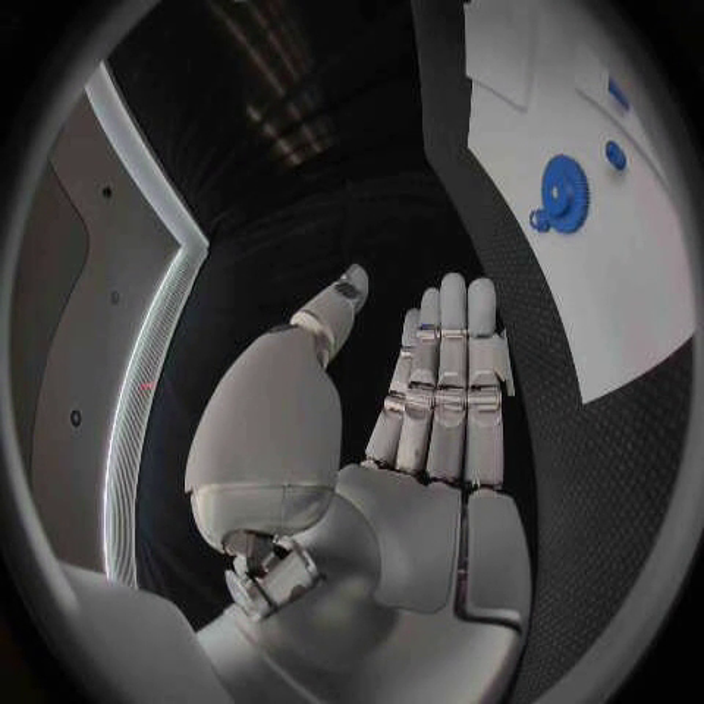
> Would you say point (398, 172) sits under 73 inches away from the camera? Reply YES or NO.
YES
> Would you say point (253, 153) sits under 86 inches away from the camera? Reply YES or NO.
YES
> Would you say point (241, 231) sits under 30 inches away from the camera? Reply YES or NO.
NO
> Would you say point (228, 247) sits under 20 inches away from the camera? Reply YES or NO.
NO
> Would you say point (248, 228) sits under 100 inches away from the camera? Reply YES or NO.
YES
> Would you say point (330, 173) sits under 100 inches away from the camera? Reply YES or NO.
YES
